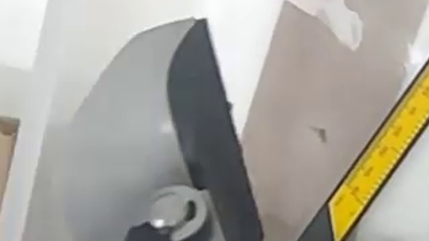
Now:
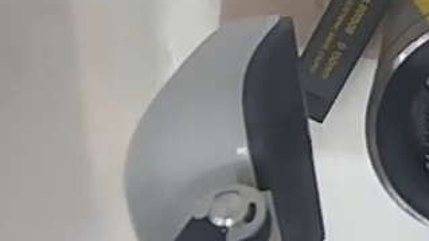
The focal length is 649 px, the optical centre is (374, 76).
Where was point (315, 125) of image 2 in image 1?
out of view
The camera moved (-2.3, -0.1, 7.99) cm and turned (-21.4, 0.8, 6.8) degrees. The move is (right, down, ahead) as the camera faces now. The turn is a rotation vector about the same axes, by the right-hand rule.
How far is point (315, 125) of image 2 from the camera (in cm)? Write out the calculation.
Same point in image 1: out of view, so can't triangulate
Estimated depth ≈ 21.1 cm
